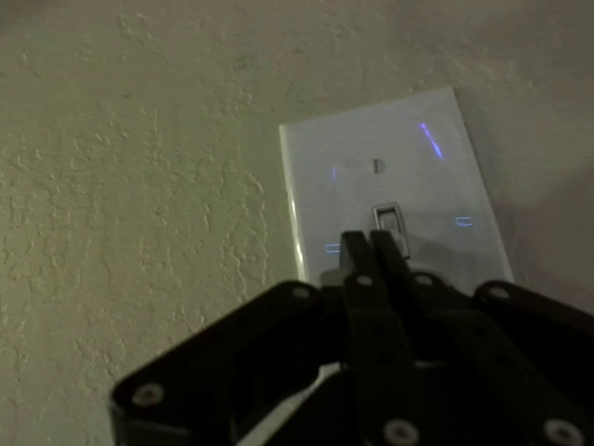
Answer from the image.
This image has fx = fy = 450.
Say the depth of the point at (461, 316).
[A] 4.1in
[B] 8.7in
[A]
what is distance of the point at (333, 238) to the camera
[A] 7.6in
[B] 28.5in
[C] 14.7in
[A]
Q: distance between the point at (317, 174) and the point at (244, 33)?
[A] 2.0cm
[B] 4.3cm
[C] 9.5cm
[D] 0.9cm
[C]
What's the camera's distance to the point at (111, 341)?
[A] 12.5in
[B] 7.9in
[B]
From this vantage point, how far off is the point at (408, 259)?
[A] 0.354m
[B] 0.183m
[B]
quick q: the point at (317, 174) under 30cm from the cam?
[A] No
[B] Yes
[B]
